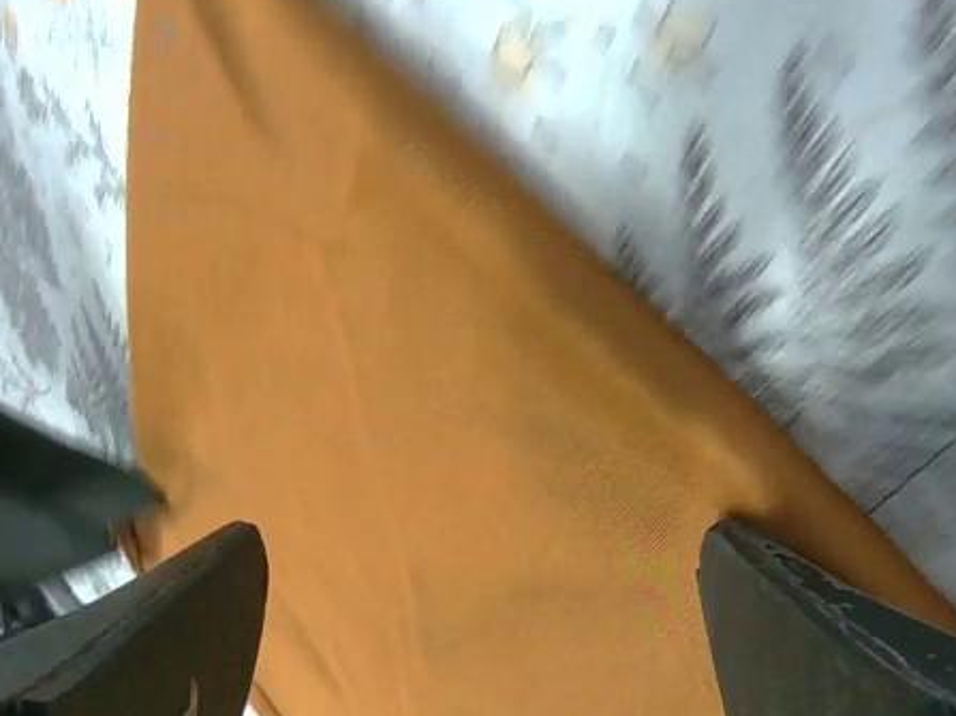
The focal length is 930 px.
Is the gripper's aim off the fabric seen at (424,402) by no more than 2 inches?

yep

How far in front of the end effector tip, along its axis, is the fabric seen at (424,402)?

Still 1.8 inches.

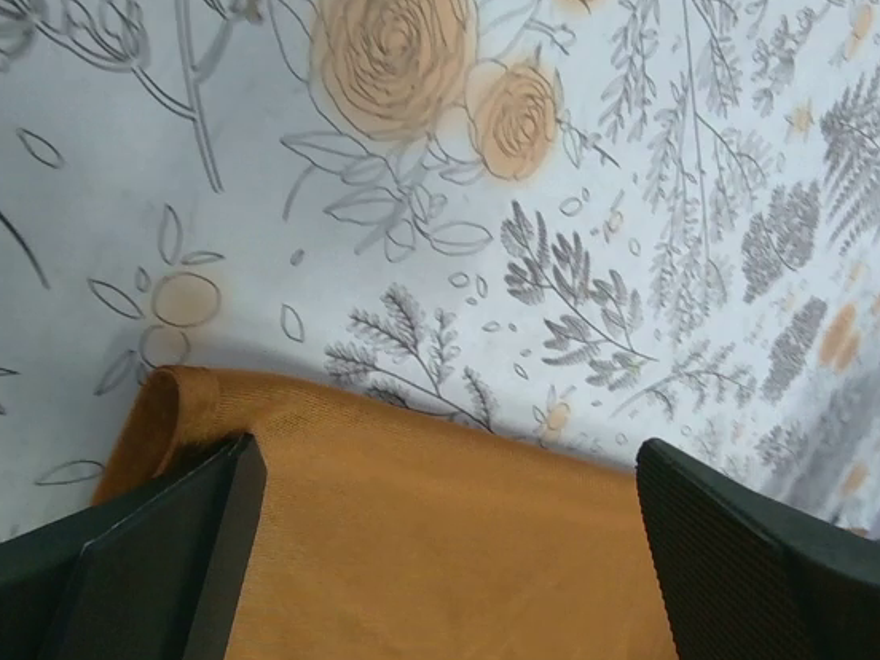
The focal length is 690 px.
How far in front of the end effector tip, along its axis, is the fabric seen at (565,204)?

Still 2.8 inches.

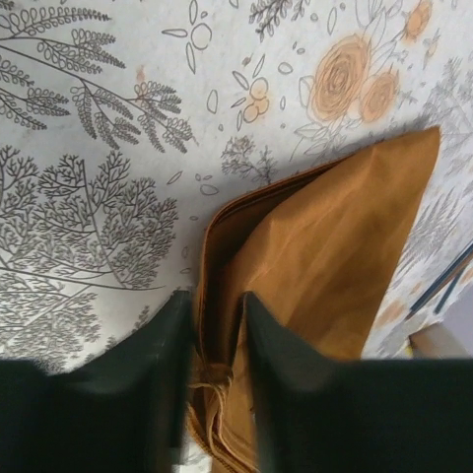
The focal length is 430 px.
How far in front of the end effector tip, along its axis, is the fabric seen at (316,258)?

Still 2.9 inches.

